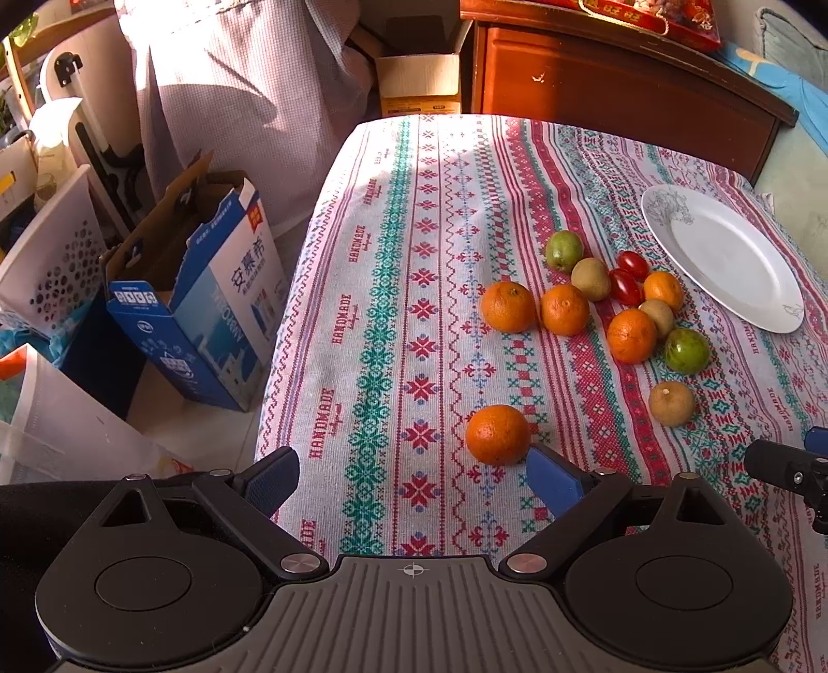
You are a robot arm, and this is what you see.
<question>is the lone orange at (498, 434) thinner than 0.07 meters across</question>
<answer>Yes</answer>
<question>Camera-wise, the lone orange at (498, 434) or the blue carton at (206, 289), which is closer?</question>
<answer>The lone orange</answer>
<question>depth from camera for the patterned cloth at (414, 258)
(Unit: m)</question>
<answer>About 0.265 meters</answer>
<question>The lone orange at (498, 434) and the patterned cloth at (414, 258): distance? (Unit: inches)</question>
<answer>About 5.9 inches</answer>
